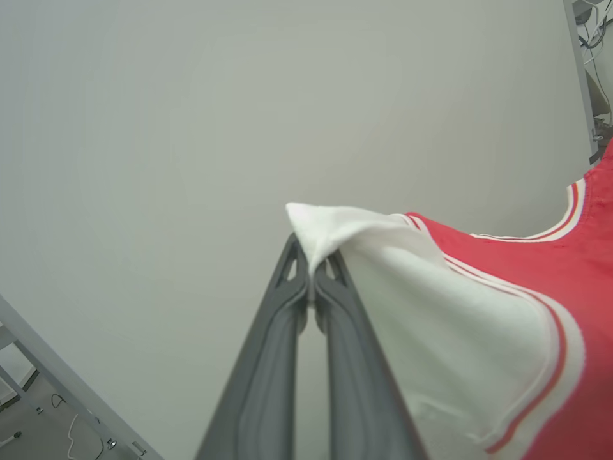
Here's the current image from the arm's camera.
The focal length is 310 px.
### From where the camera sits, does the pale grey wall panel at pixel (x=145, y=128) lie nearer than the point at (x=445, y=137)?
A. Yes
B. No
A

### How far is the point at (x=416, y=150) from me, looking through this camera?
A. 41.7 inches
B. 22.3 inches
B

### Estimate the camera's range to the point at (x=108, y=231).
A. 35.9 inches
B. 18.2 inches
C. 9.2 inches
B

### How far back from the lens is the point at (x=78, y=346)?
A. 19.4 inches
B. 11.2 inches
A

